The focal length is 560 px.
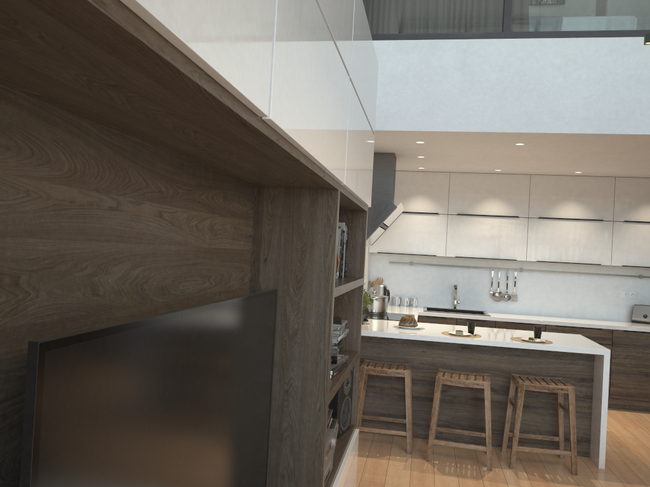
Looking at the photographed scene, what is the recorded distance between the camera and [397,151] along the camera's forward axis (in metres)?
5.19

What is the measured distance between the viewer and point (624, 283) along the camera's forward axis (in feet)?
20.5

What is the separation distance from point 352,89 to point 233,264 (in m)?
0.81

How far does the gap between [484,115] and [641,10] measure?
1327 millimetres

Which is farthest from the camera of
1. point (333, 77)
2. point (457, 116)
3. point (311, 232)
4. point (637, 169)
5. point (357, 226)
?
point (637, 169)

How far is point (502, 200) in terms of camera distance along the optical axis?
618cm

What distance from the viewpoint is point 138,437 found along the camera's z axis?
3.38 ft

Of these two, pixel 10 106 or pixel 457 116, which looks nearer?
pixel 10 106

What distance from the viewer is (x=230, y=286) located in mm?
1882

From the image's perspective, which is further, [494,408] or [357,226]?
[494,408]

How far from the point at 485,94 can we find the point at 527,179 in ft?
7.26

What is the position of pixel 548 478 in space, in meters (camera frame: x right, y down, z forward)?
(1.50, 1.58, 3.78)

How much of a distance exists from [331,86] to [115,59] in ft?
3.49

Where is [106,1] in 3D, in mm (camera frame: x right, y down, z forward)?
(-216, -239, 556)

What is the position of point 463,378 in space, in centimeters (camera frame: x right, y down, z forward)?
(99, 96, 400)

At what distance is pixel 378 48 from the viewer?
14.3ft

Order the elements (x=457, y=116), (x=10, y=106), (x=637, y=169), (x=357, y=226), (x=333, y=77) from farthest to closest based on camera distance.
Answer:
(x=637, y=169)
(x=457, y=116)
(x=357, y=226)
(x=333, y=77)
(x=10, y=106)

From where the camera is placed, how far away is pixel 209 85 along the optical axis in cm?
82

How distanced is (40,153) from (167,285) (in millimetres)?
552

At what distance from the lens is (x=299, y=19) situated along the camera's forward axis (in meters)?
1.26

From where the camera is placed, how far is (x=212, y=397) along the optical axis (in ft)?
4.56

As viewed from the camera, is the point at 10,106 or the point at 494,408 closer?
the point at 10,106

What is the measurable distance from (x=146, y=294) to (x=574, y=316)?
19.6 feet
